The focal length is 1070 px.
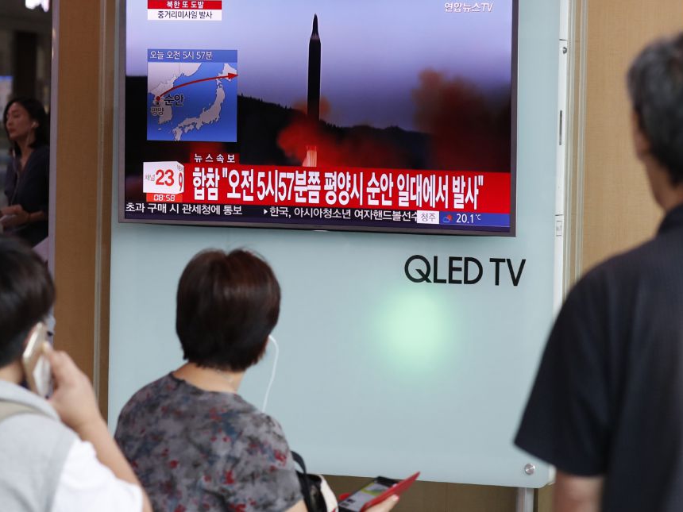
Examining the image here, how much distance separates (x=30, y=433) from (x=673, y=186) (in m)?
0.92

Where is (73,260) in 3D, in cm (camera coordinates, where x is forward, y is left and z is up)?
(421, 105, -2)

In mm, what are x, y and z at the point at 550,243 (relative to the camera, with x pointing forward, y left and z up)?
(3638, -711, 43)

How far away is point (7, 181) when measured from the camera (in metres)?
5.42

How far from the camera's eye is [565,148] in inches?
144

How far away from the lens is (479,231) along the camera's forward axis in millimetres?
3569

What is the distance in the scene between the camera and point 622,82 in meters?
3.77

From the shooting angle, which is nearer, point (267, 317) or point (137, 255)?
point (267, 317)

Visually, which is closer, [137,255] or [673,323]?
[673,323]

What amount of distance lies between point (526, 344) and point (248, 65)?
1356mm

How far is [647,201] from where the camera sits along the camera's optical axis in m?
3.79

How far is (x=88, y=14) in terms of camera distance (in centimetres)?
408

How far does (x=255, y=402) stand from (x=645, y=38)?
191 cm

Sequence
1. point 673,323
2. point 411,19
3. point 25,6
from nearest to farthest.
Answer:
point 673,323 → point 411,19 → point 25,6

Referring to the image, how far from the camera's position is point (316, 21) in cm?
364

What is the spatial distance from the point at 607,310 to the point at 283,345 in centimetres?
256

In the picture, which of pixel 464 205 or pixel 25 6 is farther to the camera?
pixel 25 6

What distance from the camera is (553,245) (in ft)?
11.9

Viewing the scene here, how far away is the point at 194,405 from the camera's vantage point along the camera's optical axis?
1.98 metres

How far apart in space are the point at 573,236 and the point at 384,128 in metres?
0.79

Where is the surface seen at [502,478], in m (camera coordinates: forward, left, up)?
(3.71, -0.56, -0.77)

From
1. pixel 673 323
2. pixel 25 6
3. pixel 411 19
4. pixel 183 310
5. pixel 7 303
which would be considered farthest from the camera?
pixel 25 6

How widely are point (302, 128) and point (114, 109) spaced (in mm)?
758
